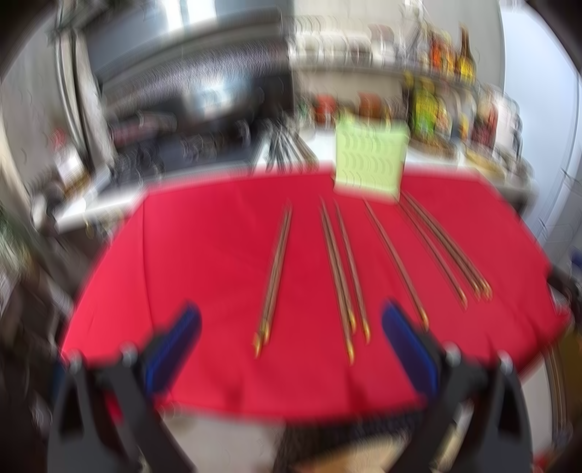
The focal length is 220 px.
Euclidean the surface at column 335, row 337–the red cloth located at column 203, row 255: 23.4 cm.
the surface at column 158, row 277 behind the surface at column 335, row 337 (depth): 7.9 cm.
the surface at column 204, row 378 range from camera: 20.5 cm.
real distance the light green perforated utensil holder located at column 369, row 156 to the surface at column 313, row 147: 30.3 cm.
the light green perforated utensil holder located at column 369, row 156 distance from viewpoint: 37.9 cm.
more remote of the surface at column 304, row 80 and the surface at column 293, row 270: The surface at column 304, row 80.
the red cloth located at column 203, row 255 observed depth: 34.0 cm.
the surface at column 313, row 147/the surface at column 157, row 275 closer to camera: The surface at column 157, row 275.
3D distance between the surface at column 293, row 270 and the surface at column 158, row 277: 21.6 cm.
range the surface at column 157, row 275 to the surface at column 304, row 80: 83.5 cm.
